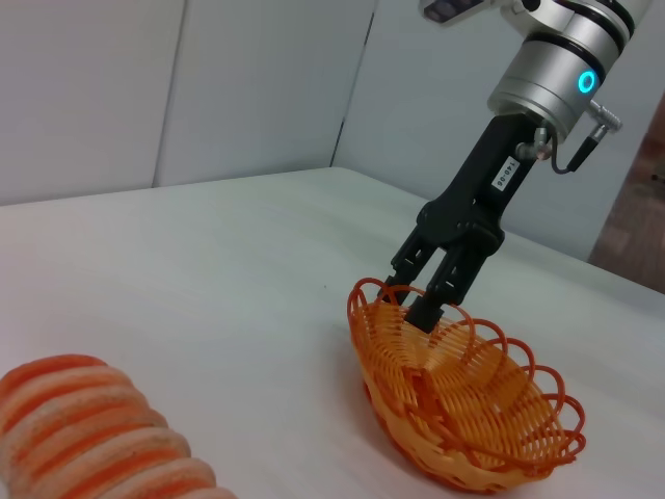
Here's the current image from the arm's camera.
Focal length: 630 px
> How far does the camera sit from the point at 256,59 (centimeters)? Return JSON.
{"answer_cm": 67.1}
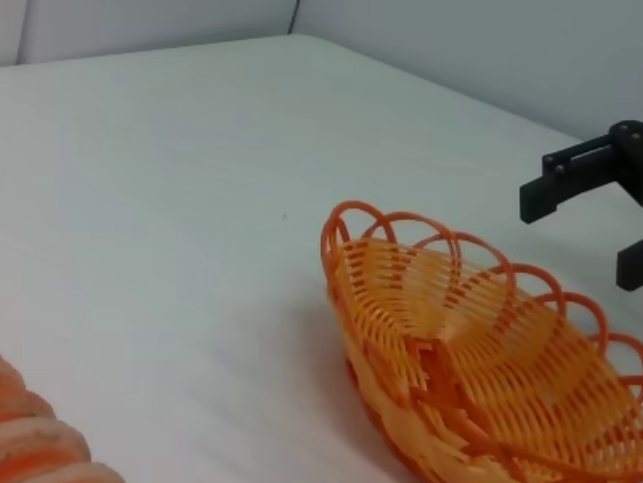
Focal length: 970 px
> How far does the camera sit from the point at 50,132 (centimeters)? Return JSON.
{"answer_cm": 52.0}
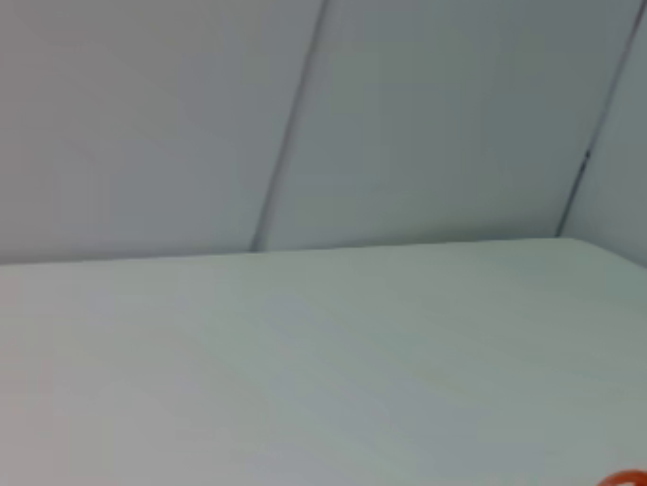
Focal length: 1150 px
> How far does the camera sit from the point at 545,50 (centimeters)? Return JSON.
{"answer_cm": 79.2}
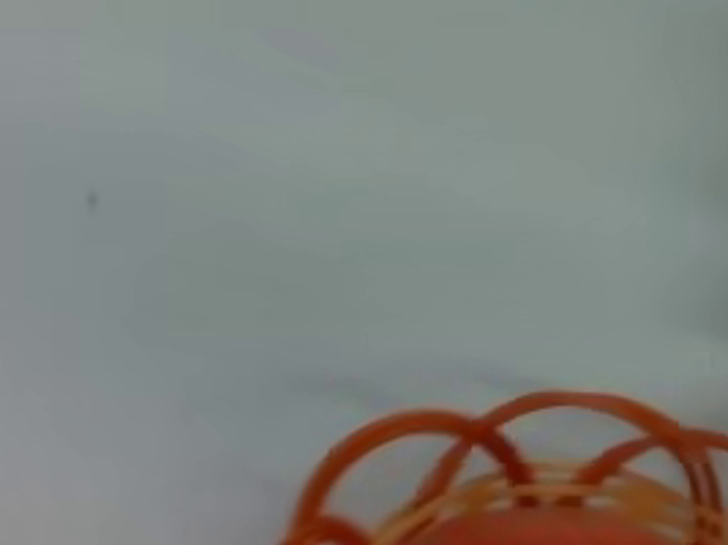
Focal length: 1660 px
> How far does the camera sit from the point at 115,273 (centimeters)? Return JSON.
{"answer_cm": 34.1}
